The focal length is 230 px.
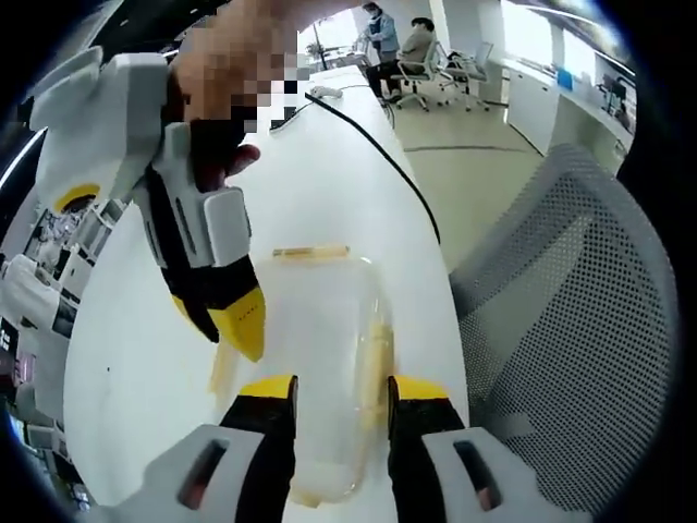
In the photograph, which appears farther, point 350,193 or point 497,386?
point 350,193

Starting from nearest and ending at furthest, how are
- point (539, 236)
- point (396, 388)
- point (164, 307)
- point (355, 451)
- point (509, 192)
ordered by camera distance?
point (396, 388), point (539, 236), point (355, 451), point (164, 307), point (509, 192)

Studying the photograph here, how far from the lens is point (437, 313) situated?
0.204 meters

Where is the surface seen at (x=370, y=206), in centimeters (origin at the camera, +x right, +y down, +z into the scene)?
(3.4, -8.4, 29.5)

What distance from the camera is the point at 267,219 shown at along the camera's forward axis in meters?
0.327

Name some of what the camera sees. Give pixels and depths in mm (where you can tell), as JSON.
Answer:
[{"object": "black cable", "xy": [381, 150]}, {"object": "grey mesh chair", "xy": [577, 327]}, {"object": "clear plastic food container", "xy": [321, 360]}, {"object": "white desk", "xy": [316, 185], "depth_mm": 345}]

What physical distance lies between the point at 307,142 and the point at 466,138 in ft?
6.767

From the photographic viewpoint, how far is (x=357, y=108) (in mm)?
521

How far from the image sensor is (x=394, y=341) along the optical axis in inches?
7.83

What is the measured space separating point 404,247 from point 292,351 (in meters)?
0.162

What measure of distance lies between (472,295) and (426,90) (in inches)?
151.06

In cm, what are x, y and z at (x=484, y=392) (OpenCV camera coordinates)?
(13.3, 11.8, 16.9)

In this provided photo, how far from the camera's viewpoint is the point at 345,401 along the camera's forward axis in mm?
178

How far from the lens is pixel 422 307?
0.691ft

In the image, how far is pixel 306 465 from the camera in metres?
0.148

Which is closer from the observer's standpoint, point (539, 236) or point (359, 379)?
point (539, 236)

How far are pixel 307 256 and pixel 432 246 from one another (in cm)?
14.4

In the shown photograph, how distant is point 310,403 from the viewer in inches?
7.15
